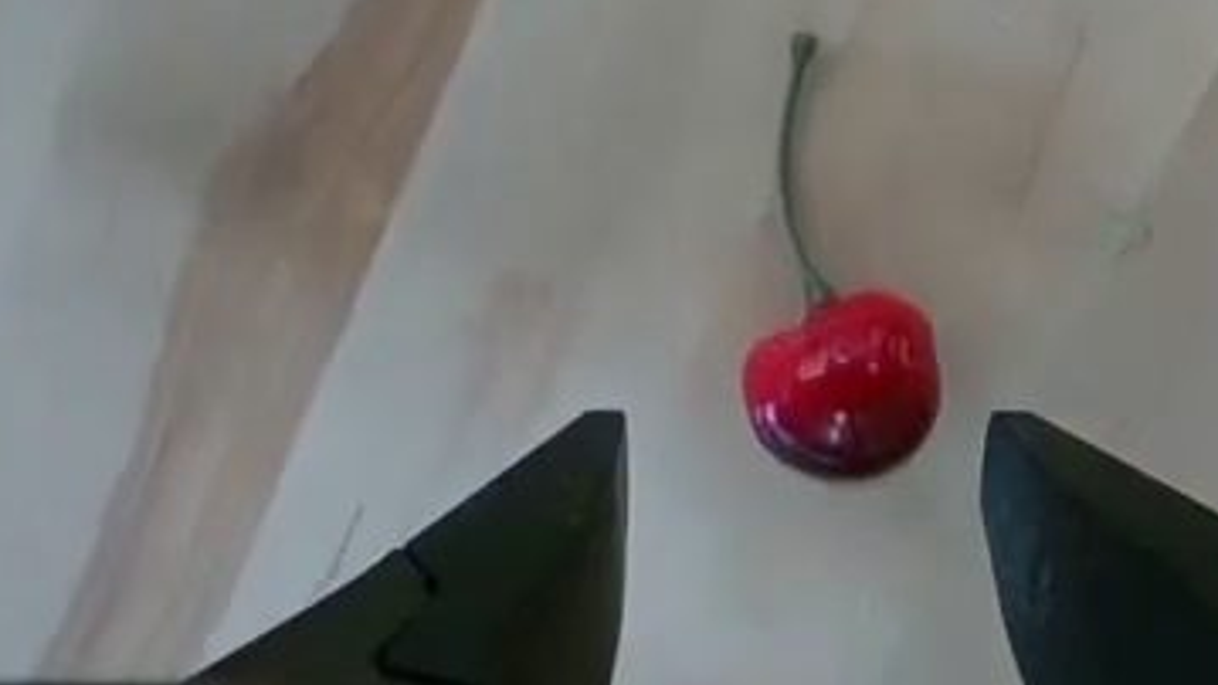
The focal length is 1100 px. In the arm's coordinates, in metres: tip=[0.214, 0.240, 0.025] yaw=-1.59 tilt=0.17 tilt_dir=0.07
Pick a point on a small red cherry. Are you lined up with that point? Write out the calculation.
Small red cherry: pixel (843, 378)
Where the gripper would land: (814, 395)
Gap right in the image ≈ 0.004 m
Gap up in the image ≈ 0.002 m
Image right, in the arm's axes = (cos(yaw), sin(yaw)) = (cos(-1.59), sin(-1.59)) = (-0.019, -1.000)
Image up, in the arm's axes = (-sin(yaw), cos(yaw)) = (1.000, -0.019)
Move = gap right × image right + gap up × image up = 0.004 × (-0.019, -1.000) + 0.002 × (1.000, -0.019) = (0.002, -0.004) m
New position = tip + move = (0.214, 0.240) + (0.002, -0.004) = (0.216, 0.236) m
Distance to move = √(0.002² + (-0.004)²) = 0.004 m
Lined up (within 0.02 m)? 0.004 < 0.02, so yes
